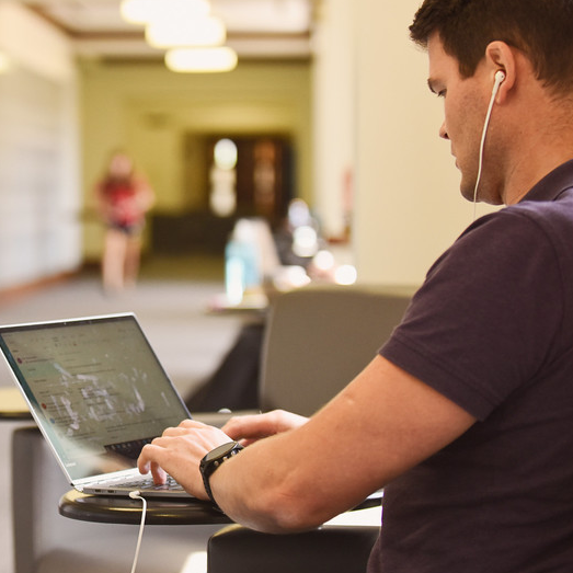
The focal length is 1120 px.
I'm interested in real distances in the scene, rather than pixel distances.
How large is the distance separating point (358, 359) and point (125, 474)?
0.99 metres

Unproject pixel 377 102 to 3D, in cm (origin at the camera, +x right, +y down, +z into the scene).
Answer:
(29, -59, 364)

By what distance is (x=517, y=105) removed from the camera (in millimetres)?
1313

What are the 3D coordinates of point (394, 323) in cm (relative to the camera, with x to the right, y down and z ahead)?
(25, 8, 255)

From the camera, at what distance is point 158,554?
2.38 meters

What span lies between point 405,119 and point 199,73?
52.9 ft

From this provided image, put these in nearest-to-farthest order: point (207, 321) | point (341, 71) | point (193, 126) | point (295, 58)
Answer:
point (341, 71), point (207, 321), point (295, 58), point (193, 126)

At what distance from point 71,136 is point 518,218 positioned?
55.2ft

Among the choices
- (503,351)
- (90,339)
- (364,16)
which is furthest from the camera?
(364,16)

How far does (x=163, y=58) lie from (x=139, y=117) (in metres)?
2.50

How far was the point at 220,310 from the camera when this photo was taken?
15.4 feet

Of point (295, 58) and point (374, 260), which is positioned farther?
point (295, 58)

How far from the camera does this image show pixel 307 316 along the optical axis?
2.69 metres

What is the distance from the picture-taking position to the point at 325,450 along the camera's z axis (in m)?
1.24

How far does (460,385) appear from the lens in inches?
45.8

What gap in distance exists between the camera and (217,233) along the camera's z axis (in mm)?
22288

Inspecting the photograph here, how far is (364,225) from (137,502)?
91.4 inches

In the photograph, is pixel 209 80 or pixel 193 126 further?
pixel 193 126

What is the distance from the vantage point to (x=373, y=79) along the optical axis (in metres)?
3.64

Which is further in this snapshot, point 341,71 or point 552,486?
point 341,71

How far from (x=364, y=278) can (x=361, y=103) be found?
0.62m

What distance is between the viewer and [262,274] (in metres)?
7.54

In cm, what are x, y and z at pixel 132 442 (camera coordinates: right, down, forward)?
(-25, 25, 179)
